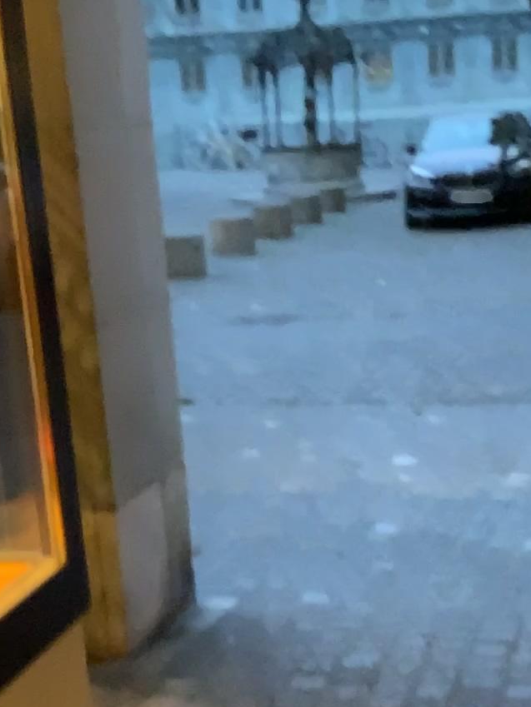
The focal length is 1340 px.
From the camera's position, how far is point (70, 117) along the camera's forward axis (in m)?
3.02

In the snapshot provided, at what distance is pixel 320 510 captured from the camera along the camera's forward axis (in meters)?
4.56

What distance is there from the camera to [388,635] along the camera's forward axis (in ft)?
11.1

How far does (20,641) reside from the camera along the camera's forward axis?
1849mm

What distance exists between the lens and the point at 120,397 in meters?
3.66

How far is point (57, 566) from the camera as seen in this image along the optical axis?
1.96 m

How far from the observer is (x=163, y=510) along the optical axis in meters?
3.56
